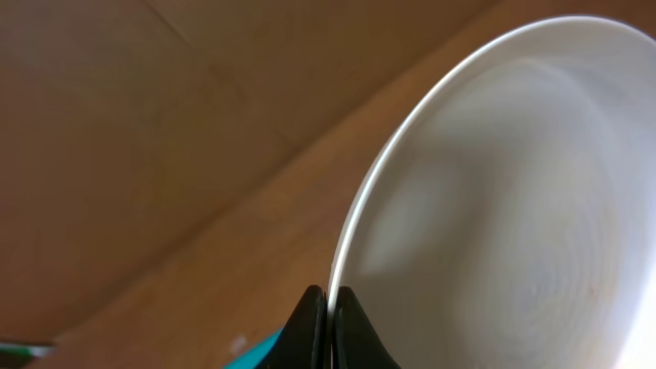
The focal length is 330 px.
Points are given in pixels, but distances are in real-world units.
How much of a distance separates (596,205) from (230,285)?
1.559ft

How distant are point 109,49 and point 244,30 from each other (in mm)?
166

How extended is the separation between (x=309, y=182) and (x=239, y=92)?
172 millimetres

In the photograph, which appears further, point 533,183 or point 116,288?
point 116,288

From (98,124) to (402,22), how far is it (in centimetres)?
45.5

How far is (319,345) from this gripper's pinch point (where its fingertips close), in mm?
27

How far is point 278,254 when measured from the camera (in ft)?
1.586

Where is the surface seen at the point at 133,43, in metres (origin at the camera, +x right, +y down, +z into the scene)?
(-0.243, -0.176, 0.408)

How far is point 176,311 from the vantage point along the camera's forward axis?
1.816 ft

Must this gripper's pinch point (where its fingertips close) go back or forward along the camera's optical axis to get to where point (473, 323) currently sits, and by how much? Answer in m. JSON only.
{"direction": "forward", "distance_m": 0.042}

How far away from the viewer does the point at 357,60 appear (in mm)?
506

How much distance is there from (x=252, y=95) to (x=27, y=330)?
702mm

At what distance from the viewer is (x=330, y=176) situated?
0.512 metres

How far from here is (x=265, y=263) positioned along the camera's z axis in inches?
19.24

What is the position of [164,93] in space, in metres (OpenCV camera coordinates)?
(-0.228, -0.127, 0.456)

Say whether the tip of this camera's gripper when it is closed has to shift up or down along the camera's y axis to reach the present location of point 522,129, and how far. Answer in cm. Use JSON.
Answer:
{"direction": "up", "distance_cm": 5.6}

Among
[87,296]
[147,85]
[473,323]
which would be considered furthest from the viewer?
[87,296]

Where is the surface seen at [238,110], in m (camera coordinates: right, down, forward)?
(-0.138, -0.114, 0.502)

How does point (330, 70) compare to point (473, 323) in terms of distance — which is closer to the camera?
point (473, 323)

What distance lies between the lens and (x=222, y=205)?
61.2 centimetres

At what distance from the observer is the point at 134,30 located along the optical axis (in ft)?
1.310

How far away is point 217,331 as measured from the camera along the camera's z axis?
1.537 ft

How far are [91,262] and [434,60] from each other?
70.1 centimetres

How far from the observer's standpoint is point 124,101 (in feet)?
1.467

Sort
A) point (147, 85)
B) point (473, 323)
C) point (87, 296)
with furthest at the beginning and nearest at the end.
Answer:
point (87, 296) → point (147, 85) → point (473, 323)

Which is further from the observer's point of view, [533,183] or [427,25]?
[427,25]

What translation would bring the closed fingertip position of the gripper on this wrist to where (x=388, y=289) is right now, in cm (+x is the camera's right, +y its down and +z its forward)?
(2.2, 0.3, 2.2)
